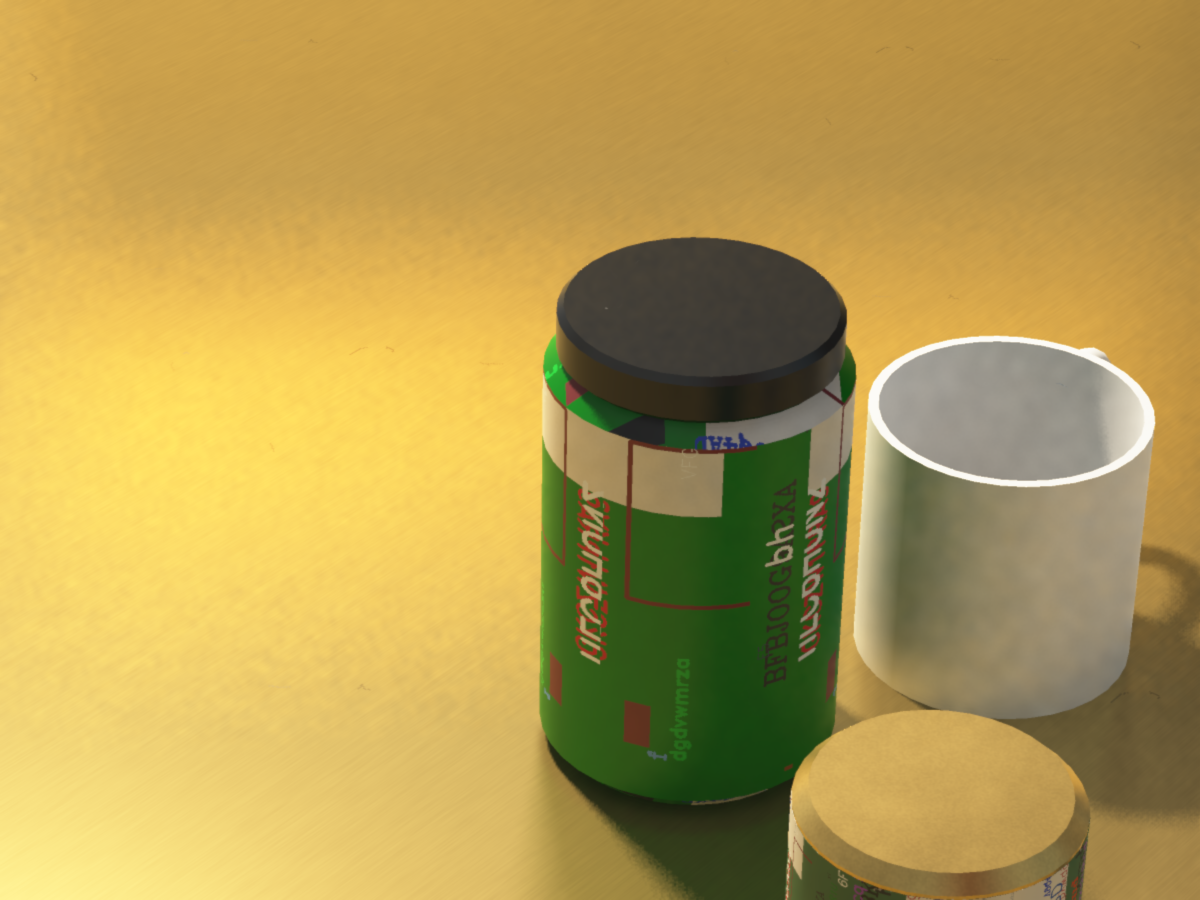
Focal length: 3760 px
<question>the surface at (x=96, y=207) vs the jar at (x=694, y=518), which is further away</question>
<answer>the surface at (x=96, y=207)</answer>
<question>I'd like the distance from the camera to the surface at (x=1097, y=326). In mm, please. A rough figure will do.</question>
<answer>1339 millimeters</answer>
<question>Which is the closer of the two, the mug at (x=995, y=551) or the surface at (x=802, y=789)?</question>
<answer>the surface at (x=802, y=789)</answer>
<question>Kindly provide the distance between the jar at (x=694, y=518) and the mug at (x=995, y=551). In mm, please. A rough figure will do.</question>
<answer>113 millimeters</answer>
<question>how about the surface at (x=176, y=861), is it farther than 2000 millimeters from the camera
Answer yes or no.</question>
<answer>no</answer>
